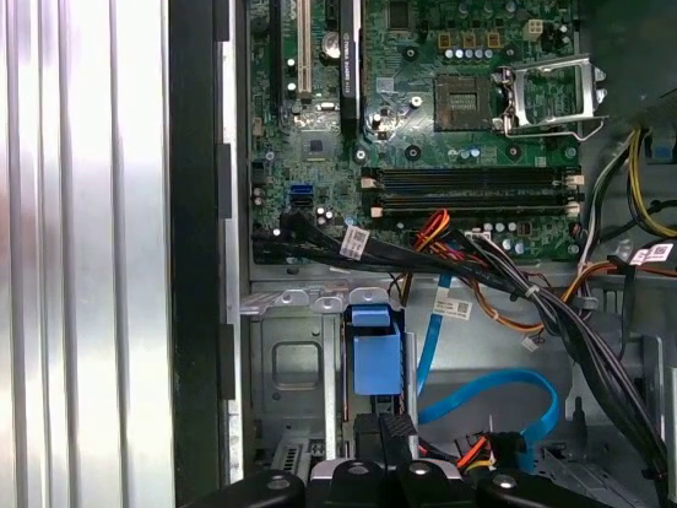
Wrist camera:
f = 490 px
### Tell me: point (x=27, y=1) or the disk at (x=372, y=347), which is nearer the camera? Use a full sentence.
Comparing point (x=27, y=1) with the disk at (x=372, y=347), the nearer to the camera is the disk at (x=372, y=347).

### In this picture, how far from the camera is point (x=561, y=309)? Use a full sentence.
The picture puts point (x=561, y=309) at a depth of 29 centimetres.

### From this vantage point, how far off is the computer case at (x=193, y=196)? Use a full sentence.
The computer case at (x=193, y=196) appears at a camera distance of 20 centimetres.

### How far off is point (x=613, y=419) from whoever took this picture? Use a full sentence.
The depth at point (x=613, y=419) is 25 centimetres.

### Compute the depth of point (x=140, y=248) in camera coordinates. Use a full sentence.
Looking through the camera, point (x=140, y=248) is about 38 centimetres away.

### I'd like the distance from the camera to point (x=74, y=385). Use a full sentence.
The camera is separated from point (x=74, y=385) by 38 centimetres.

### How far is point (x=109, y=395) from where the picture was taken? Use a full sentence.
Point (x=109, y=395) lies at roughly 38 centimetres from the camera.

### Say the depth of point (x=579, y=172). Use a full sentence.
Point (x=579, y=172) appears at a camera distance of 35 centimetres.

